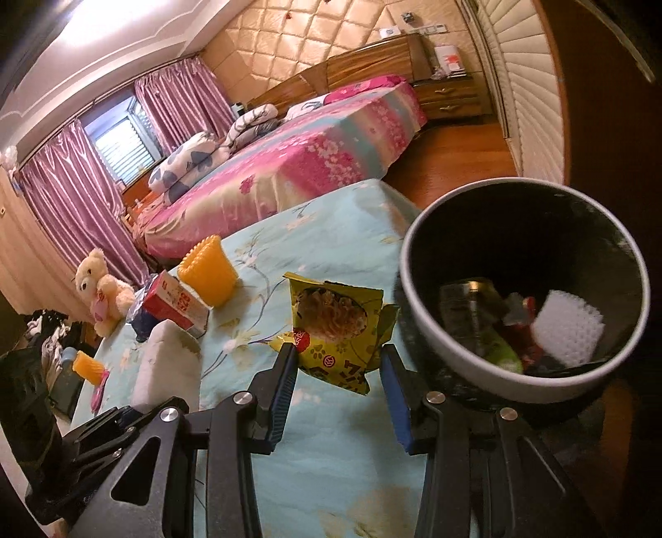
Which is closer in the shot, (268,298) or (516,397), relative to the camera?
(516,397)

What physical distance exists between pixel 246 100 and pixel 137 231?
199.9 centimetres

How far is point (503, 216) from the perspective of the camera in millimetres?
185

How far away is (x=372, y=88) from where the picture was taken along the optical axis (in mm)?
1402

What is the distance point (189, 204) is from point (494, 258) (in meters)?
1.133

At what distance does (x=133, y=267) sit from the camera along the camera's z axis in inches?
67.99

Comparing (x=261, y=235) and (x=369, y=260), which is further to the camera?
(x=261, y=235)

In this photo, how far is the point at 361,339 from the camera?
0.371ft

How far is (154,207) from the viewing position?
1.636 metres

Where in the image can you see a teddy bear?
(101,290)

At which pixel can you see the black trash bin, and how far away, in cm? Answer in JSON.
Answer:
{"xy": [418, 257], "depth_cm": 17.0}

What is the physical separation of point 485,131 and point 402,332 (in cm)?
180.4

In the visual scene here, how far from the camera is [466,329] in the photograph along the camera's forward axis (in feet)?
0.585

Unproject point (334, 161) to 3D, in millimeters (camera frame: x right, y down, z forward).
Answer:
(-7, -405, 771)

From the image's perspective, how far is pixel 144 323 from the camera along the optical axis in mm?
231

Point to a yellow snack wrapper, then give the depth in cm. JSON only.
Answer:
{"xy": [337, 327], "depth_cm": 11.5}

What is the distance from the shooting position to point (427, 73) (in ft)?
4.515

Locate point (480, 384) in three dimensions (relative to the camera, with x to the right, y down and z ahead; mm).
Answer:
(70, 49, 103)

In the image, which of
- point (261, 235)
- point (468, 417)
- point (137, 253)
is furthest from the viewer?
point (137, 253)

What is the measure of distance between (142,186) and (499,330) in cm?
273.8
